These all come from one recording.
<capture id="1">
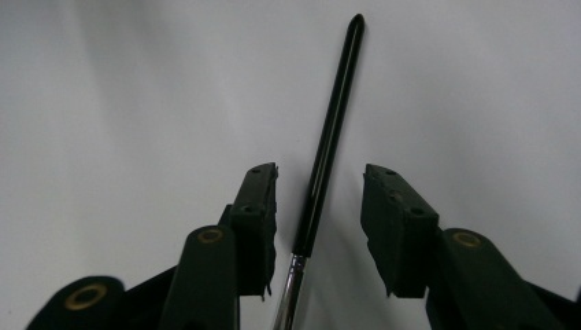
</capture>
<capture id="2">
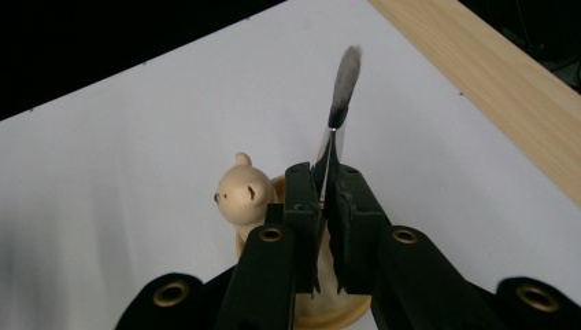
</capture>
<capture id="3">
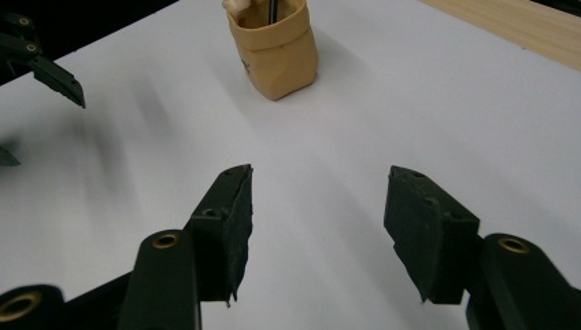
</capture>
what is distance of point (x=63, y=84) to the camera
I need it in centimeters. 22.4 cm
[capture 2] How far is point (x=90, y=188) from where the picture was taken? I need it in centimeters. 26.0 cm
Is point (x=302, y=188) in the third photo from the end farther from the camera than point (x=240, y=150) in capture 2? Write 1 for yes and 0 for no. 0
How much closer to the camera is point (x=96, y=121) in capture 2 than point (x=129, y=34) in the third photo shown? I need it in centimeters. 13.8 cm
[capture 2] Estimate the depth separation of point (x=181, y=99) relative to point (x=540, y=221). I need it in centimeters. 9.3 cm
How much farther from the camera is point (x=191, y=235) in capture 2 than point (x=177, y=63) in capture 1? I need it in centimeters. 9.1 cm
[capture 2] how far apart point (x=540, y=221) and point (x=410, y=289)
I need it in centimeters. 20.6 cm
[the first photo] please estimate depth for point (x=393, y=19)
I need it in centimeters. 13.2 cm
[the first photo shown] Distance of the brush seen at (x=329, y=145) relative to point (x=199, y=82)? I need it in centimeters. 6.6 cm
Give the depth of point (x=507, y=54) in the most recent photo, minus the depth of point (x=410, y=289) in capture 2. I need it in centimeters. 20.1 cm
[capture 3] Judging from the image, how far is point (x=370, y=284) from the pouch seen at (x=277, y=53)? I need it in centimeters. 18.6 cm
